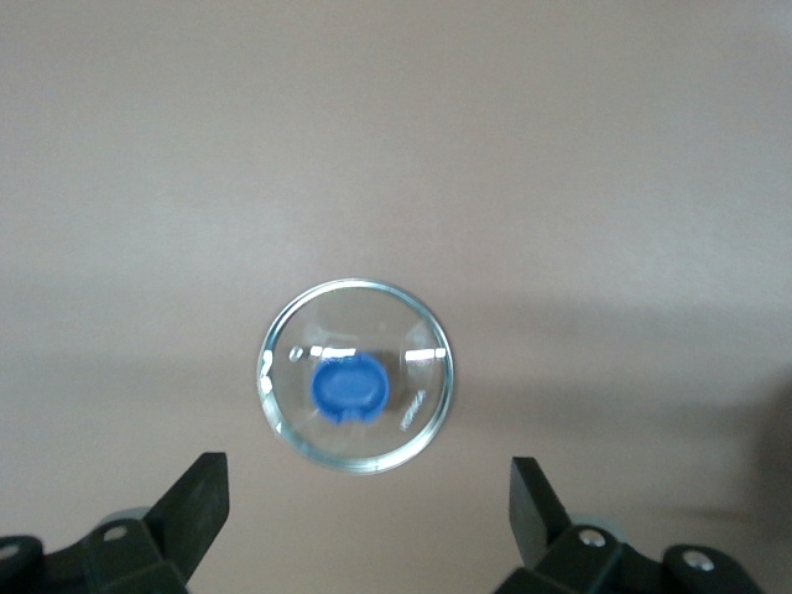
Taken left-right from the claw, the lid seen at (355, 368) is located 2.4cm to the left.
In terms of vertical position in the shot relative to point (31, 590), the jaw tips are further up.
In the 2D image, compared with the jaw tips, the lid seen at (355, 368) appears higher.
